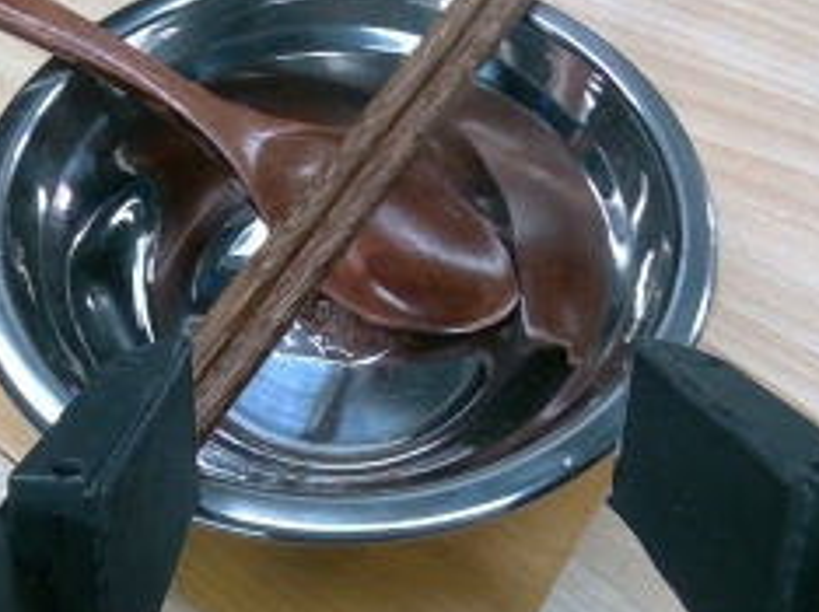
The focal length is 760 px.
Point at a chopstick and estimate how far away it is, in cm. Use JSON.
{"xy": [246, 323], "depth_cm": 13.5}
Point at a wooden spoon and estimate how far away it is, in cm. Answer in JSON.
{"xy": [421, 278], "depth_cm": 16.7}
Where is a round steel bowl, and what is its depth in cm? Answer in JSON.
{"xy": [393, 435], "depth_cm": 16.1}
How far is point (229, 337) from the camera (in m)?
0.13
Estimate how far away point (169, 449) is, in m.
0.09
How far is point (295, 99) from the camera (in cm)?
18.3
